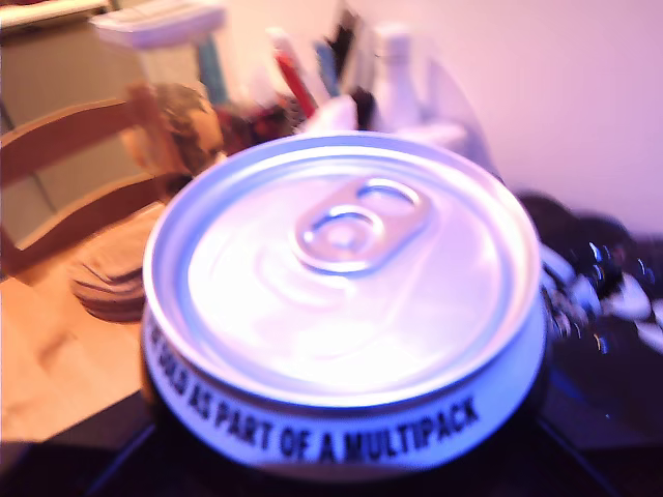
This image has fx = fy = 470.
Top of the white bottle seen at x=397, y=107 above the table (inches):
10.8
